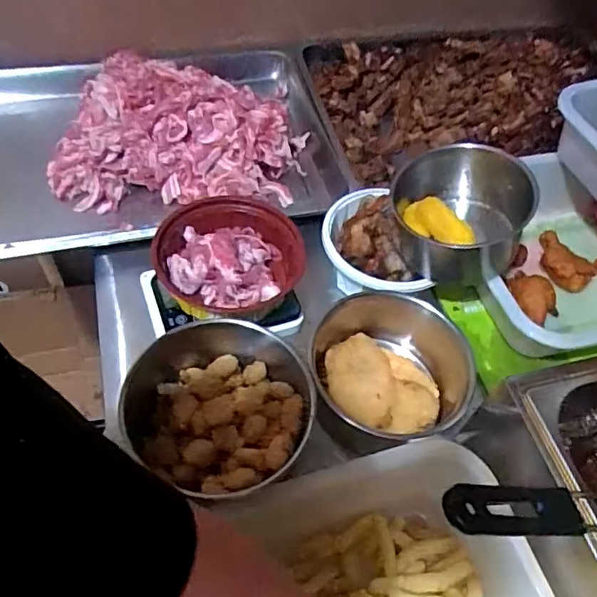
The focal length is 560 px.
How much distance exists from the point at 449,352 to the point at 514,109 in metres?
0.424

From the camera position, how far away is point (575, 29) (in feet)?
3.260

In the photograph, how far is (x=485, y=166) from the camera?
0.664 m

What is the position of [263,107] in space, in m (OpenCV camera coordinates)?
(-0.049, -0.273, 0.807)

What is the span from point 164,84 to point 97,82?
100mm

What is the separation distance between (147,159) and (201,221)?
0.154 m

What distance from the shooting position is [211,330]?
0.598m

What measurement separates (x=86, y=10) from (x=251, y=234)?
49.0 centimetres

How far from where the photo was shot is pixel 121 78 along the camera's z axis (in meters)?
0.897

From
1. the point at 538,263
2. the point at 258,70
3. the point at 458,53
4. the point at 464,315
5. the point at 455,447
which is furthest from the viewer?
the point at 258,70

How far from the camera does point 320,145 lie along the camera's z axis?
87.2cm

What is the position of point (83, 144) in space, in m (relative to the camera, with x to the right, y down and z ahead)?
(-0.290, -0.207, 0.762)

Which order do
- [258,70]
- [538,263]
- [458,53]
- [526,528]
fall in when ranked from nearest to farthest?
[526,528] → [538,263] → [458,53] → [258,70]

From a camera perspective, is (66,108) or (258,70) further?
(258,70)

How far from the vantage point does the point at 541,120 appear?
84.3 cm

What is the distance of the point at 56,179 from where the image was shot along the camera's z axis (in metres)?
0.788

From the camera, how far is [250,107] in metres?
0.813

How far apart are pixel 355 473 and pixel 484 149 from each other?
39.3 cm

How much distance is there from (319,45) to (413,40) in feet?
0.510

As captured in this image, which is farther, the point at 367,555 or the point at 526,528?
the point at 367,555

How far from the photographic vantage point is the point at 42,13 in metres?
0.888

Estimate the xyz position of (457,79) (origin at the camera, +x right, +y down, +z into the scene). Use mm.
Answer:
(258, -357, 919)

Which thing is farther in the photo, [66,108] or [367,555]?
[66,108]
